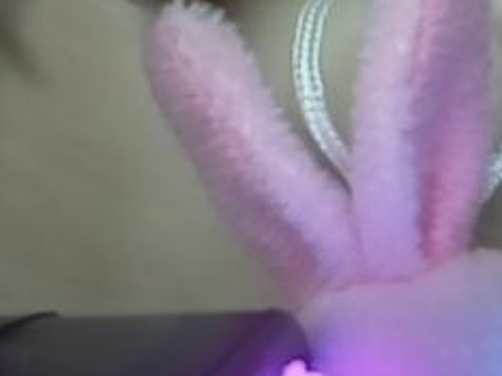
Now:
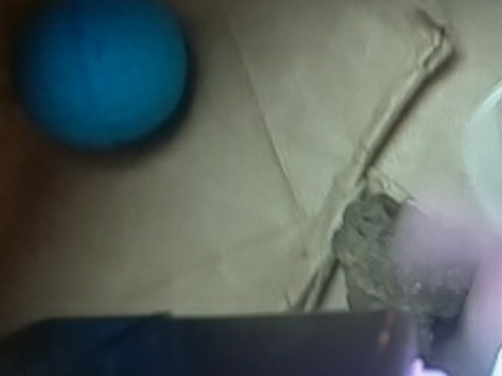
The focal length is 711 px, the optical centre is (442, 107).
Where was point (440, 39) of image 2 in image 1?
out of view
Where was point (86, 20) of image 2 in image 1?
out of view
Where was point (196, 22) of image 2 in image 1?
out of view
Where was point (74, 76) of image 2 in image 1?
out of view
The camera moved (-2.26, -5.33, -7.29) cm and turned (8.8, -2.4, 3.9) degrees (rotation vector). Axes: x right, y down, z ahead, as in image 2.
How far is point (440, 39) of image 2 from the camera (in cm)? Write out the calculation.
Same point in image 1: out of view, so can't triangulate
Depth ≈ 17.6 cm
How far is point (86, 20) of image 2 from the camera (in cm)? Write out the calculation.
Same point in image 1: out of view, so can't triangulate
Depth ≈ 15.7 cm
